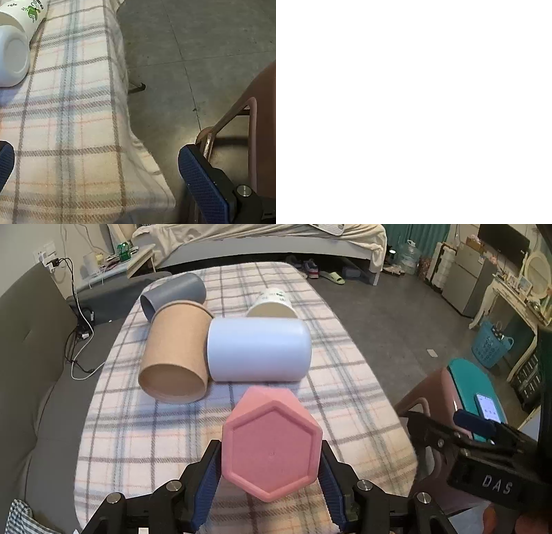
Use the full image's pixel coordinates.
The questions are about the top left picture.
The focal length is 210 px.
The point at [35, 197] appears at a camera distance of 157 mm.
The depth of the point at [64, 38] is 250 mm.
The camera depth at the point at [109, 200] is 154 mm.
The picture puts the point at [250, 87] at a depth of 371 mm.
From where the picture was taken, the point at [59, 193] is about 158 mm away.
